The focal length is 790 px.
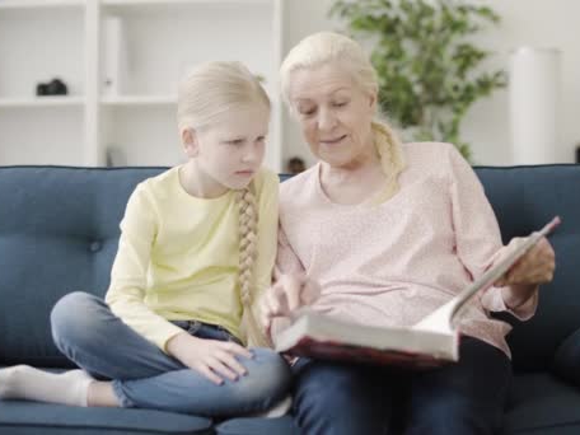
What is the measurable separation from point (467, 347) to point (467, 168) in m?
0.41

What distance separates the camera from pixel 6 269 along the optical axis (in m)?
1.75

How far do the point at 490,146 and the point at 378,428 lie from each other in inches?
115

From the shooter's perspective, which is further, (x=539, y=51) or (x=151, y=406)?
(x=539, y=51)

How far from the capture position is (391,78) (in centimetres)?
368

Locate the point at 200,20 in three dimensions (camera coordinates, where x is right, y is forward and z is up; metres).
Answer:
(-0.44, 3.86, 0.96)

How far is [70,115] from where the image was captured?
13.0ft

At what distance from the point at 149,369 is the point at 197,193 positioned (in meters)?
0.40

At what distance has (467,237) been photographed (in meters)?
1.45

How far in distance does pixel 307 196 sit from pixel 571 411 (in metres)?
0.64

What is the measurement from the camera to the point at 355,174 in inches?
62.7

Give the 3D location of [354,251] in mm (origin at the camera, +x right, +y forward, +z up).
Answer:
(122, 1490, -64)

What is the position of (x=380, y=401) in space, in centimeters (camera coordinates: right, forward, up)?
(14, 118, -28)

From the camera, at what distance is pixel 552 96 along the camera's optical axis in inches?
134

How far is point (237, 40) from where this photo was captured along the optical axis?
12.6 ft

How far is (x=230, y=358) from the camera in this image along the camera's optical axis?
1.29m

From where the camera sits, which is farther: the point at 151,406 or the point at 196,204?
the point at 196,204

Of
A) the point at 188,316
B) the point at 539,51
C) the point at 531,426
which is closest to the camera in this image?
the point at 531,426

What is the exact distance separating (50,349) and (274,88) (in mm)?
2183

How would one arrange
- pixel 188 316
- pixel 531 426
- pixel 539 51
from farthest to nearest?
1. pixel 539 51
2. pixel 188 316
3. pixel 531 426

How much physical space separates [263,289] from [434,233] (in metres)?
0.34

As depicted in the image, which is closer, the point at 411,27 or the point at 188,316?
the point at 188,316

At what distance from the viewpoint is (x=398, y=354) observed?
1049mm
